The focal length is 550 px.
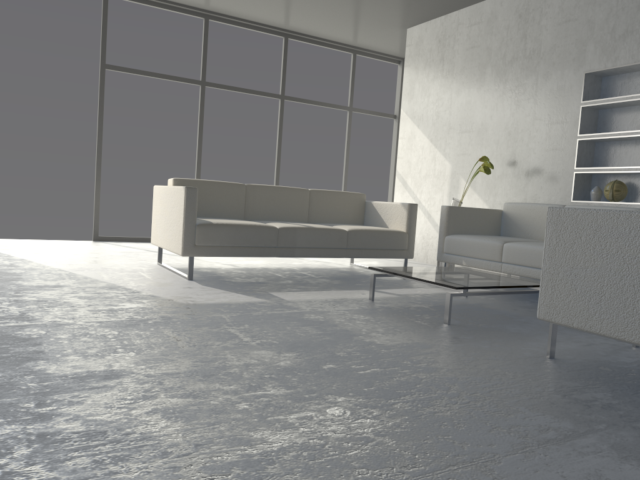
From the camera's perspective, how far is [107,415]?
1.34m

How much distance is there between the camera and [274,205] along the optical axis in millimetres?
4411

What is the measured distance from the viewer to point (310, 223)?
15.1 ft

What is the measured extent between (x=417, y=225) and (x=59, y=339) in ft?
14.3

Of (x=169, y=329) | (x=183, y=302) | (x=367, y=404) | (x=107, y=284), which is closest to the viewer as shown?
(x=367, y=404)

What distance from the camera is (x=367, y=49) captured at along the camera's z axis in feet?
22.8

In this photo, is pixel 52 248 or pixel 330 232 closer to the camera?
pixel 330 232

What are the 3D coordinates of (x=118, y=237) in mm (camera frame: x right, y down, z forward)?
(-2075, -23, 5704)

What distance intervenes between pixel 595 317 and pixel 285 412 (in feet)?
3.88

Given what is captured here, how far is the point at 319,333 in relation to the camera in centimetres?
233

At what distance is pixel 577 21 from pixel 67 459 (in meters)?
4.55

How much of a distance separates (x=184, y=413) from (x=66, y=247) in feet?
13.0

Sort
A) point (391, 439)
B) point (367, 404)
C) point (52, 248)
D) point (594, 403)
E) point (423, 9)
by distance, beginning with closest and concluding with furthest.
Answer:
point (391, 439)
point (367, 404)
point (594, 403)
point (52, 248)
point (423, 9)

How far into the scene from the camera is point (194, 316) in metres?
2.49

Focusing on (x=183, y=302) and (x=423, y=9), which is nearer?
(x=183, y=302)

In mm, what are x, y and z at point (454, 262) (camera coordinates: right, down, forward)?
(1018, 168, 4191)

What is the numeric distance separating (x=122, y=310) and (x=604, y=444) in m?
1.98

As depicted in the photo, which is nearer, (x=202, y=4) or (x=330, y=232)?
(x=330, y=232)

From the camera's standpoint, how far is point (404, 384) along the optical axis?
1.74 m

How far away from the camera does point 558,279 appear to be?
6.81ft

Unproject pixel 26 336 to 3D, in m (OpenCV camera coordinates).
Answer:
(-1.05, 0.35, 1.98)

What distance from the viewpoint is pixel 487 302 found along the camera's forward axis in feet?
11.3

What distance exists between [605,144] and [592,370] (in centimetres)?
281
